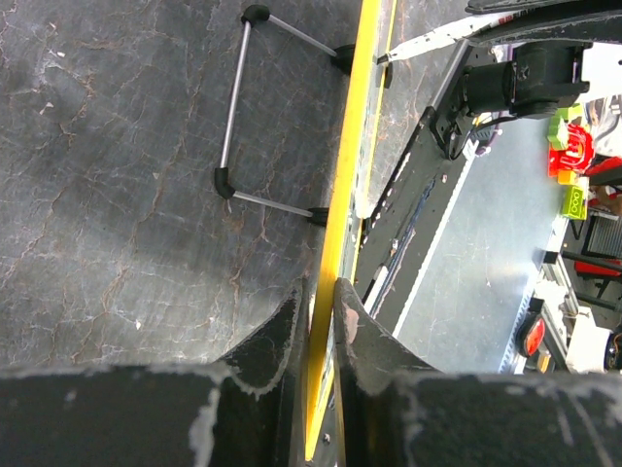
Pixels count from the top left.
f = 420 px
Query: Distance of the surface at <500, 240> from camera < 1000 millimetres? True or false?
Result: true
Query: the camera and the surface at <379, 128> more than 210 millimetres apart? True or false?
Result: true
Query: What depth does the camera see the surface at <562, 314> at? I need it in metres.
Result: 0.914 metres
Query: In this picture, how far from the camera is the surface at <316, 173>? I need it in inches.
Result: 15.9 inches
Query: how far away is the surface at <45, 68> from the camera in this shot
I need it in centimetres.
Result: 25.0 centimetres
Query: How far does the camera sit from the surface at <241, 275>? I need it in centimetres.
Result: 35.5 centimetres
